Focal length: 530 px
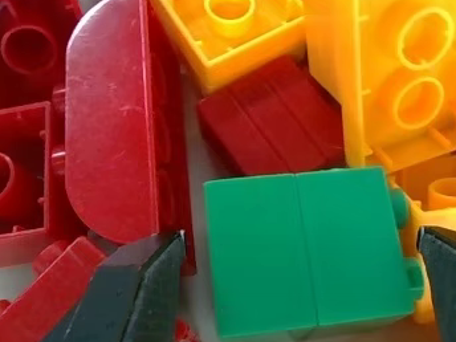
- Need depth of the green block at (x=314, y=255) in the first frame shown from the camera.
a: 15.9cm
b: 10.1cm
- b
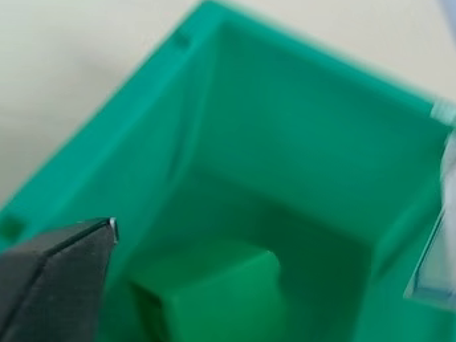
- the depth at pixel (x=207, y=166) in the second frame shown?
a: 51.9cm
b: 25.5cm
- b
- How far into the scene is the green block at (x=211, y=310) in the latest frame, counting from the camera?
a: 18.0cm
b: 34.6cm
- a
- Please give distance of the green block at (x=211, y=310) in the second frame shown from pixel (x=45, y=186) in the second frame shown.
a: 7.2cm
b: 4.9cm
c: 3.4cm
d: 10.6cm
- a
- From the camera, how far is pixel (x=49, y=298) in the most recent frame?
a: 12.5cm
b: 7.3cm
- b
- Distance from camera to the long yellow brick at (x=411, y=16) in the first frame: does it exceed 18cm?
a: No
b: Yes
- a
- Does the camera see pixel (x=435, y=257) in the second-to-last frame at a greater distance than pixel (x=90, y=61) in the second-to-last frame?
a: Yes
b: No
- b
